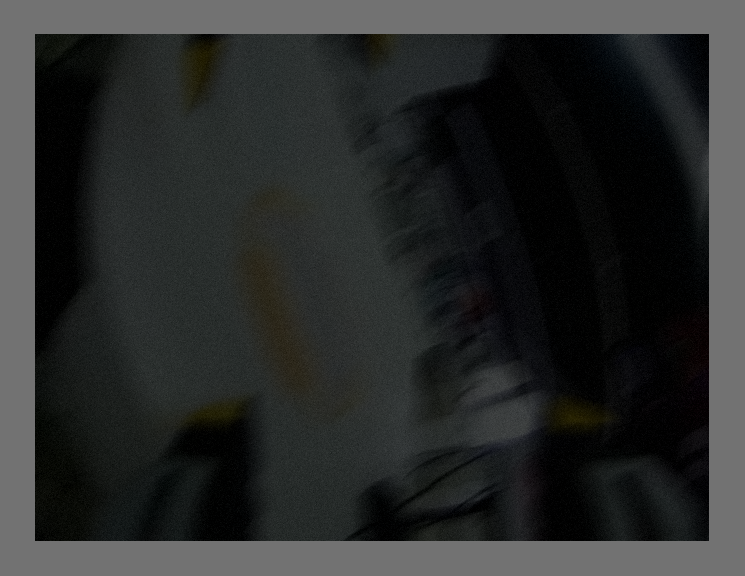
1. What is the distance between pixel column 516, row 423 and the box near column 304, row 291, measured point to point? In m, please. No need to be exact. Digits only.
4.6
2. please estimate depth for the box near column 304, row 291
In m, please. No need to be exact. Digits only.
0.3
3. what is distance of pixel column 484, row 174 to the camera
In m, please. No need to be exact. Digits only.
4.0
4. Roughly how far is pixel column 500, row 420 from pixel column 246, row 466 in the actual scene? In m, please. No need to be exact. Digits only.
4.8
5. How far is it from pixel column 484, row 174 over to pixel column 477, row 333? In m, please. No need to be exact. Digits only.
2.6
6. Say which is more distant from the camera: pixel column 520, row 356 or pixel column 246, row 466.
pixel column 520, row 356
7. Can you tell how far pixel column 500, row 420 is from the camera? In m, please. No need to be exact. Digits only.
3.8
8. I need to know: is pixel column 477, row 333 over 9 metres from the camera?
No
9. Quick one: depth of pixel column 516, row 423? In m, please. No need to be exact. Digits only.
3.7
